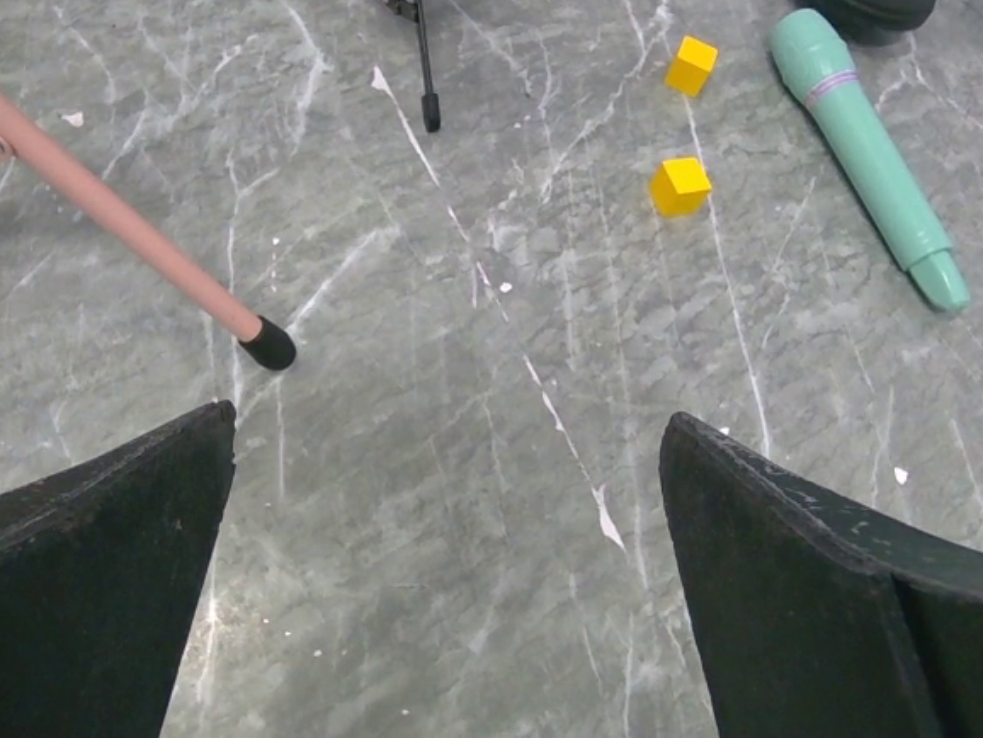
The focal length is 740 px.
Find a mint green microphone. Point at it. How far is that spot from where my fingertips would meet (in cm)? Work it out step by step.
Where the fingertips would meet: pixel (445, 421), depth ≈ 14.9 cm
Mint green microphone: pixel (810, 53), depth ≈ 50.6 cm
Forward = object depth − fingertip depth = 50.6 − 14.9 = 35.7 cm
Right of the fingertips ≈ 23.8 cm
Down from the fingertips ≈ -21.2 cm
Total distance = √(forward² + right² + down²) = √(35.7² + 23.8² + (-21.2)²) = 47.9 cm
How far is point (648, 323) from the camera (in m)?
0.42
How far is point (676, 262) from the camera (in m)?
0.44
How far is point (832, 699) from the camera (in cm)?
7.8
